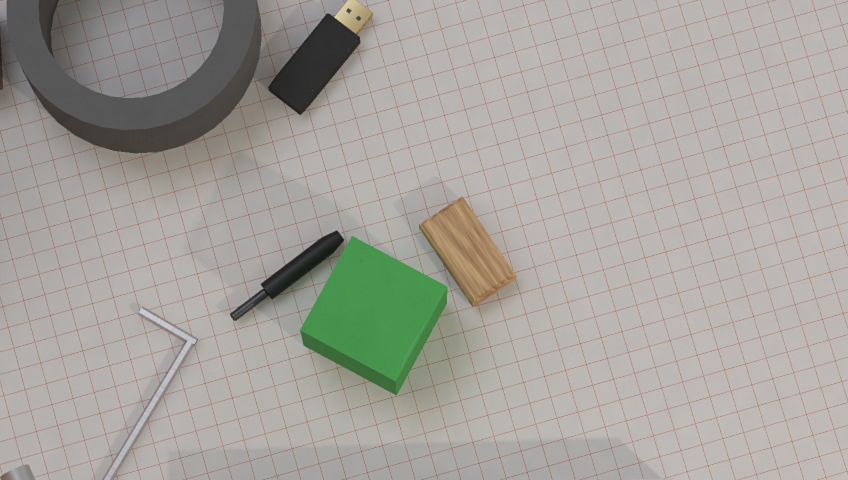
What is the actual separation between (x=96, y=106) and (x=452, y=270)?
0.162 m

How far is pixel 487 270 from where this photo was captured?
4.677ft

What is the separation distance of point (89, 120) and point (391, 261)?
0.446 feet

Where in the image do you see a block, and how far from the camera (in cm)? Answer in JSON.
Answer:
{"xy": [467, 251], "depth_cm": 142.7}

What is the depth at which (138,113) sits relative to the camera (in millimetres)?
1401

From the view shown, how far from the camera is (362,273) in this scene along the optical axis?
4.571ft

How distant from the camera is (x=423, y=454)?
1425mm

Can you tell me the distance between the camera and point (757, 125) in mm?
1449

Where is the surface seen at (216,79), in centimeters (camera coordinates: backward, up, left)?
(-140.3, 6.5, 8.5)

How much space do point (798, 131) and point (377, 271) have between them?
0.194 metres

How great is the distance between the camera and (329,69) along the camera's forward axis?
4.736ft

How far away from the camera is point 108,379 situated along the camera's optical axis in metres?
1.430

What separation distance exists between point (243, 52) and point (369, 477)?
18.3 centimetres

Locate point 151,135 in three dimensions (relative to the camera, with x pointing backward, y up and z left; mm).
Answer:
(-1414, 43, 112)

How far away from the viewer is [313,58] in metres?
1.445
